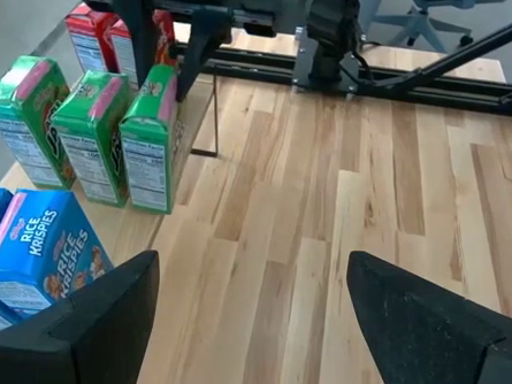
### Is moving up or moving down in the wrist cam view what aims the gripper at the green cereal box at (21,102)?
That's a move up.

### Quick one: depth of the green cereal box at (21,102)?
About 32.5 cm from the camera.

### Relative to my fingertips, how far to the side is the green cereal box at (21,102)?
That's 18.9 cm left.

